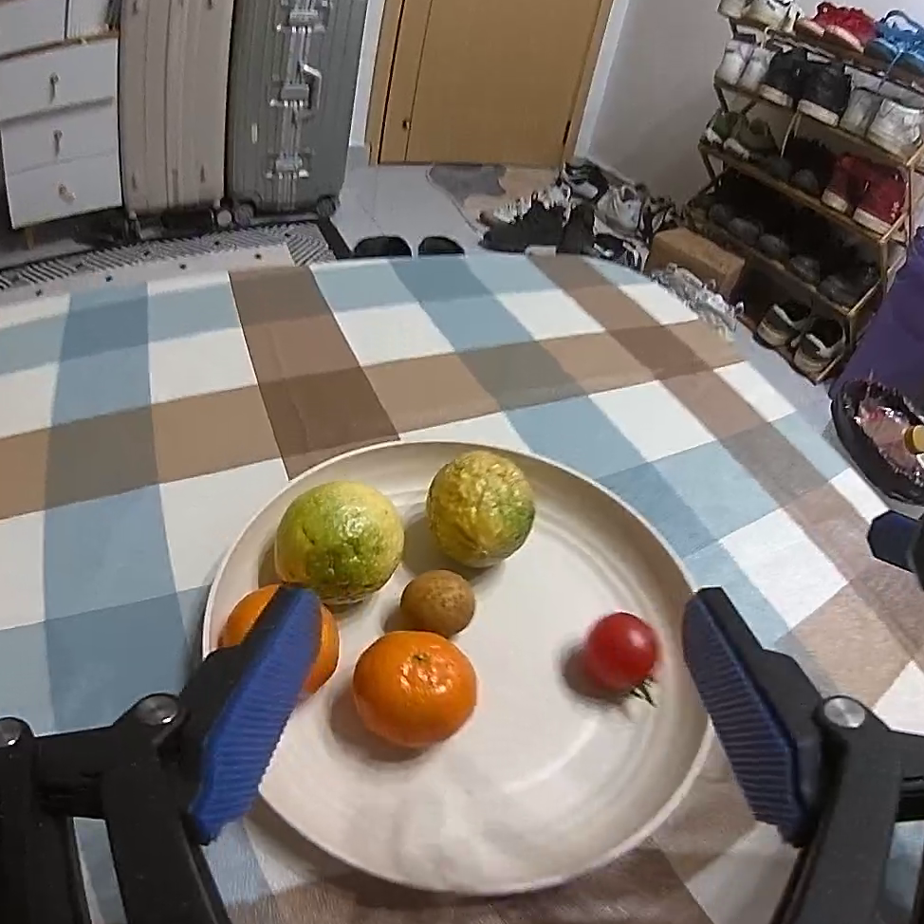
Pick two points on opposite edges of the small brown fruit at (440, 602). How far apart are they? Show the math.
Real size ≈ 3.3 cm
Endpoints: (402, 595), (475, 610)
Apparent size = √((475 − 402)² + (610 − 595)²) = 75 px
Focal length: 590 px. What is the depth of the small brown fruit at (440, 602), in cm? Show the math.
Distance from the camera = focal length × real size ÷ apparent size = 590 × 3.3 ÷ 75 = 26.0 cm
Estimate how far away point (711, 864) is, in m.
0.201
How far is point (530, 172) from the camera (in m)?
2.984
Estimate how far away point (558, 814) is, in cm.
20.7
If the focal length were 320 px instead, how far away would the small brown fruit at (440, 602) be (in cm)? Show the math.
Distance from the camera = focal length × real size ÷ apparent size = 320 × 3.3 ÷ 75 = 14.1 cm
